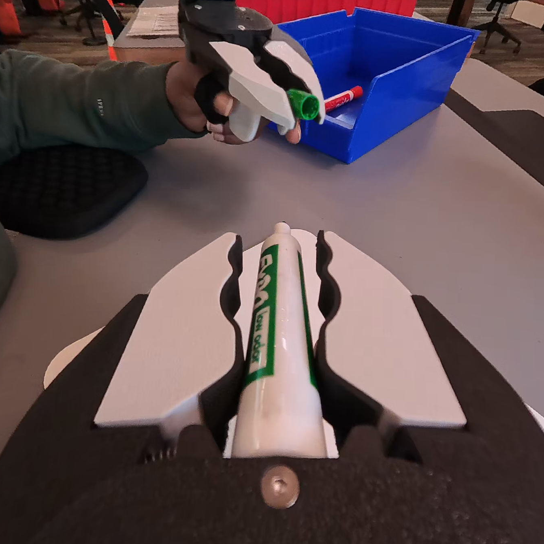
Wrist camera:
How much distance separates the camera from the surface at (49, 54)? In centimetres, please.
293.5 centimetres
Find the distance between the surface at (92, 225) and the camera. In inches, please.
11.9 inches
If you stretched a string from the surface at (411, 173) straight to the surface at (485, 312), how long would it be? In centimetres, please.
19.9 centimetres
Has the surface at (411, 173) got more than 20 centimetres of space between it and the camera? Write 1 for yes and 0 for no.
1
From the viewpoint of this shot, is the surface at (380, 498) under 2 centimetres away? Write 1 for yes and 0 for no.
0
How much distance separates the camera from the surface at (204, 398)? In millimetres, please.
69 millimetres
